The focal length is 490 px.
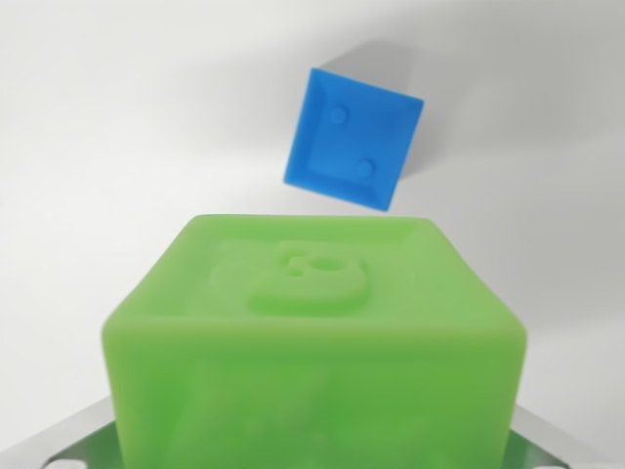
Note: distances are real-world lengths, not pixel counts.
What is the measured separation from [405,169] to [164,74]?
144 mm

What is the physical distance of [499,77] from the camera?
27.2 centimetres

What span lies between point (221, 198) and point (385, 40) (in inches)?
5.02

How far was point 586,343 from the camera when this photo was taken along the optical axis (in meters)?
0.318

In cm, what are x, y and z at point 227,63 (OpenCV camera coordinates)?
(-5.1, -9.4, 27.1)

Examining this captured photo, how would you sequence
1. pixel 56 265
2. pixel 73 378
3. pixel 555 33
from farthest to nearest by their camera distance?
1. pixel 73 378
2. pixel 56 265
3. pixel 555 33

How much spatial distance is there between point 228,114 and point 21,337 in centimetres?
19.7

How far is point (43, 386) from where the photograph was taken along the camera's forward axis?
33.0cm

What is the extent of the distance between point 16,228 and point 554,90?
32.1 centimetres

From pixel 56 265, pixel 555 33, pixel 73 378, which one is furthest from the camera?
pixel 73 378

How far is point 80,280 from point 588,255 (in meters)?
0.311

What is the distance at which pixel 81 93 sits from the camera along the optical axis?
27.6 centimetres

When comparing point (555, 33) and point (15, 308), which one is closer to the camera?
point (555, 33)

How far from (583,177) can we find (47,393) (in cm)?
36.3

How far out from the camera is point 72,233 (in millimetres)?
299

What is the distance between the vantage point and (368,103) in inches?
8.98

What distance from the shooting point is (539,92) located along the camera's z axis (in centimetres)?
27.4

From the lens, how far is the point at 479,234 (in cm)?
29.8

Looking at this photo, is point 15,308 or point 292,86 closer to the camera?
point 292,86

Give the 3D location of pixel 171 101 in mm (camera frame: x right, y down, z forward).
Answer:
(-83, -75, 277)

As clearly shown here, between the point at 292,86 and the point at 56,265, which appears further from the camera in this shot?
the point at 56,265

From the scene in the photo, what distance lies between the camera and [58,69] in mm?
272

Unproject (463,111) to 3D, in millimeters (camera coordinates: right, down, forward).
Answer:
(80, -69, 277)
